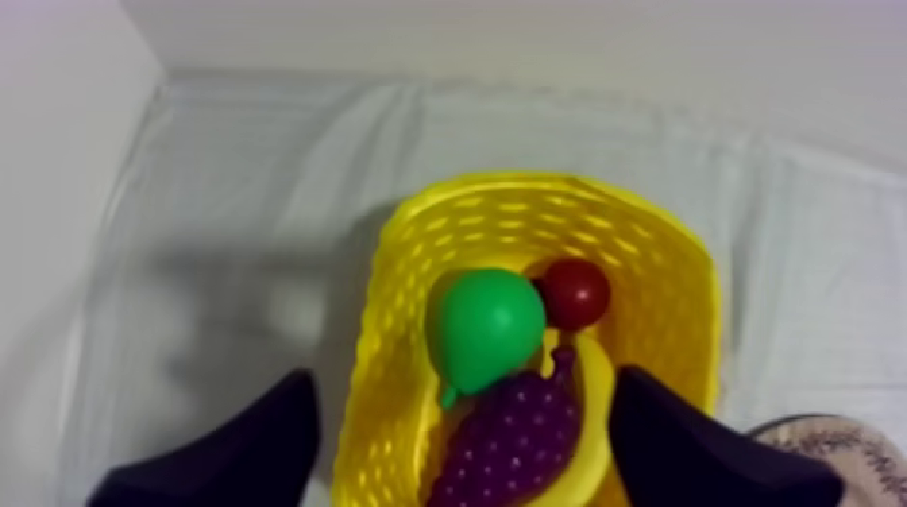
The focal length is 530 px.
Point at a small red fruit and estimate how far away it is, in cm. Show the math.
Position in the image: (574, 290)
Edges: (562, 259), (587, 325)
Span in pixels = sqrt((587 - 562)^2 + (325 - 259)^2) = 71 px
Real span ≈ 4.9 cm
Distance from the camera = focal length * real span / span in pixels = 530 * 4.9 / 71 = 36.6 cm
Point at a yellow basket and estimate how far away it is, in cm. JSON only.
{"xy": [390, 310], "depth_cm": 29.1}
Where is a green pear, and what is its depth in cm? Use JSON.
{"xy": [486, 331], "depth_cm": 30.7}
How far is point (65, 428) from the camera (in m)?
0.36
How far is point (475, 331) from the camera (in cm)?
30.8
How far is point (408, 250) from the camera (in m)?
0.31
